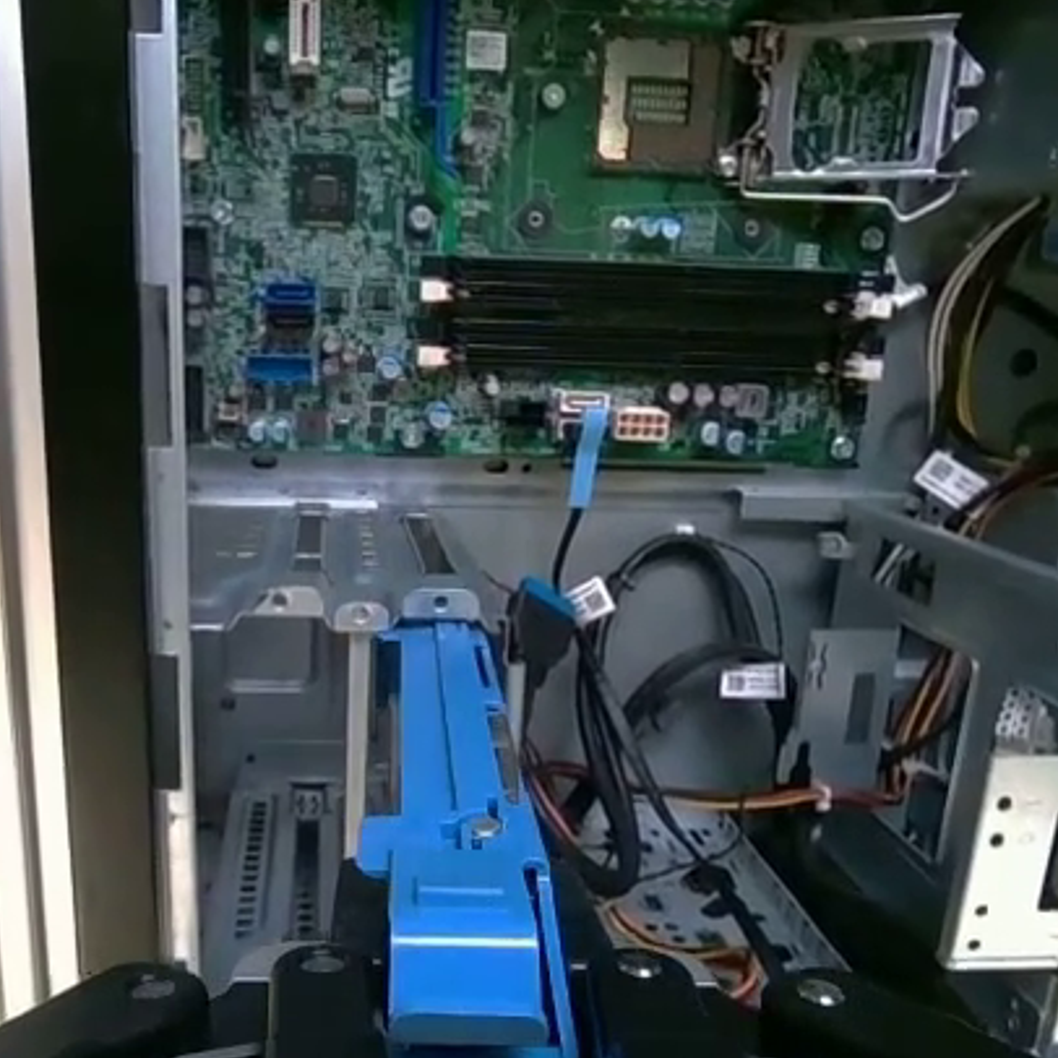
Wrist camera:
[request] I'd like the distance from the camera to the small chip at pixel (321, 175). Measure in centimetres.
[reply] 33.7 cm, roughly.
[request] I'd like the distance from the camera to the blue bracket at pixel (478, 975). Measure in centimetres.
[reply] 11.7 cm, roughly.
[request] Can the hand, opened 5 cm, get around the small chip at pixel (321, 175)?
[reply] yes
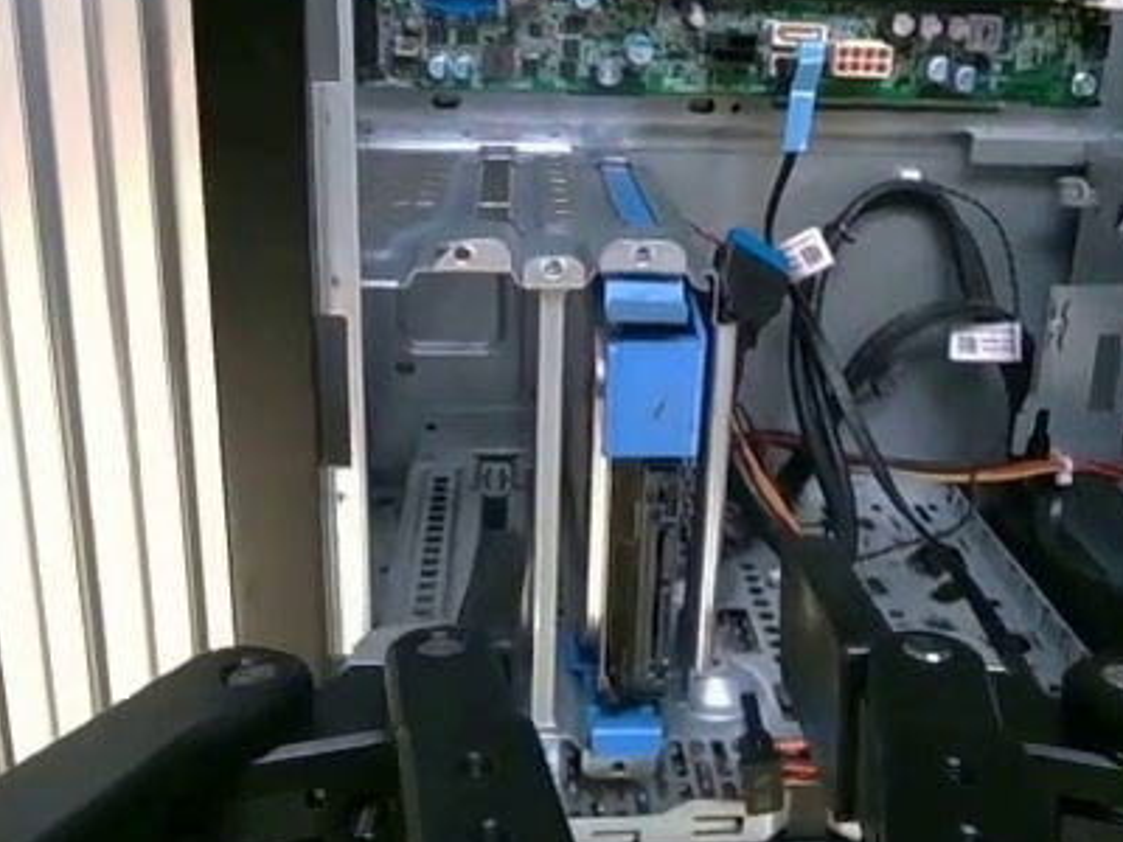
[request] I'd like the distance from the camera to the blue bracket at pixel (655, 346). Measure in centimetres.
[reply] 23.0 cm, roughly.
